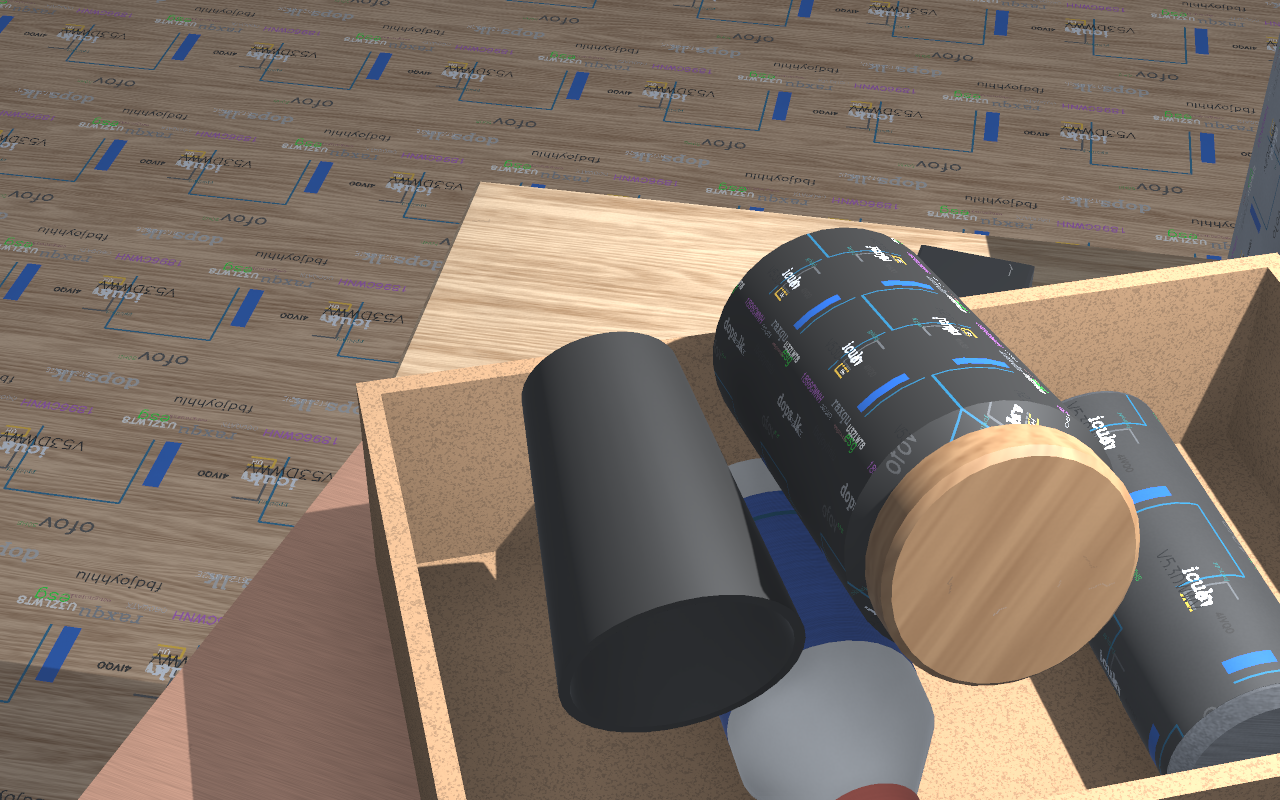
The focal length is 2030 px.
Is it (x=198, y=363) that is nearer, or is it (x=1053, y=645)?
(x=1053, y=645)

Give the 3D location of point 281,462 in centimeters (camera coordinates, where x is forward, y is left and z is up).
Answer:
(169.9, 29.9, -5.2)

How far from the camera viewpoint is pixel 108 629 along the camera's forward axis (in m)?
1.551

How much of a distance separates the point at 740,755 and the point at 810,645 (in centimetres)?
3.5

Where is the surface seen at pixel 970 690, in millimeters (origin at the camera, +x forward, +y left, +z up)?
(611, -99, -87)

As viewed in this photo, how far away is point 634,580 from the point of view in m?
0.505

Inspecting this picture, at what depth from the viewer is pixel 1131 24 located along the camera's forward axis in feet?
7.431

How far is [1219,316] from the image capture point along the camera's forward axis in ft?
2.179

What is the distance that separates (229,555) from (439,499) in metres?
1.016

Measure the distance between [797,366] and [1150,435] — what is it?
14.2 centimetres

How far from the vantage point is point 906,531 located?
475 millimetres

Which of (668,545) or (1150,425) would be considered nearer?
(668,545)

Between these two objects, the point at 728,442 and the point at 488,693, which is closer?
the point at 488,693

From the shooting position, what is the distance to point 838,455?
0.506 m

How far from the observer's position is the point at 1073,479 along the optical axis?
0.479 m

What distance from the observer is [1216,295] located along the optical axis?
658 millimetres

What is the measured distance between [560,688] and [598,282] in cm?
28.1
